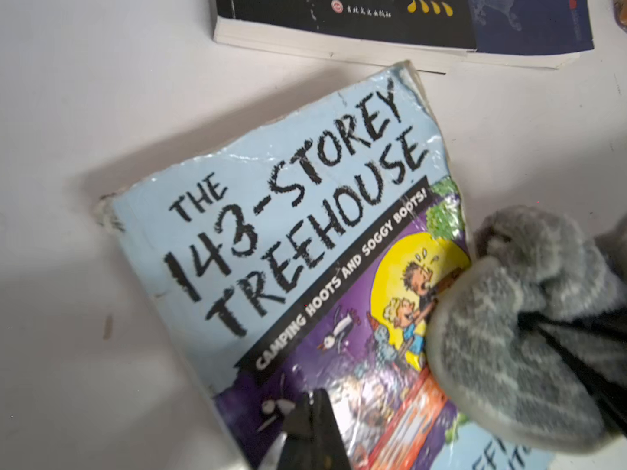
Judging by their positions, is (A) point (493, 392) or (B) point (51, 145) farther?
(A) point (493, 392)

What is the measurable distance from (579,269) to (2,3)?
0.232 metres

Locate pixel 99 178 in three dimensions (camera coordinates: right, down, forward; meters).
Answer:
(-0.078, -0.019, 0.105)

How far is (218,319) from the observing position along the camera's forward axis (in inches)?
3.81

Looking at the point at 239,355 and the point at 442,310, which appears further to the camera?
the point at 442,310

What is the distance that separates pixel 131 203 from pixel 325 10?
11.9cm

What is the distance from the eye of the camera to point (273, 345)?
0.103 m

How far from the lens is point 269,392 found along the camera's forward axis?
10.0 cm

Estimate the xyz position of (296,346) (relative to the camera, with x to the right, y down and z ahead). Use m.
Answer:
(-0.006, 0.038, 0.106)

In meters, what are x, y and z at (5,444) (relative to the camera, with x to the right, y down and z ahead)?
(-0.095, 0.061, 0.087)

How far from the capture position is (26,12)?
10.2cm

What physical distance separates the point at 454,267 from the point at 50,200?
16.4 cm

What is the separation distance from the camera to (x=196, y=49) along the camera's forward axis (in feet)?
0.422

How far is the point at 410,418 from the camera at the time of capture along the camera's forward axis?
12.0 cm

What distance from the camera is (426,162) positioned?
0.141m

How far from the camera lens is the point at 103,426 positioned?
98 millimetres

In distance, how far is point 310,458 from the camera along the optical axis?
0.066m

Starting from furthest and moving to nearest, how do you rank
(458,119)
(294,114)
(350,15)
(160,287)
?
(458,119) > (350,15) > (294,114) > (160,287)

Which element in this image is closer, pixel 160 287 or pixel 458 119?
pixel 160 287

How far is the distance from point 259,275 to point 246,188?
30 mm

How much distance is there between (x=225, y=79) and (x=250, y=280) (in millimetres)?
89

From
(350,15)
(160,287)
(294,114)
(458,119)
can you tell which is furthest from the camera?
(458,119)

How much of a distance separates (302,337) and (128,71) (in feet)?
0.389
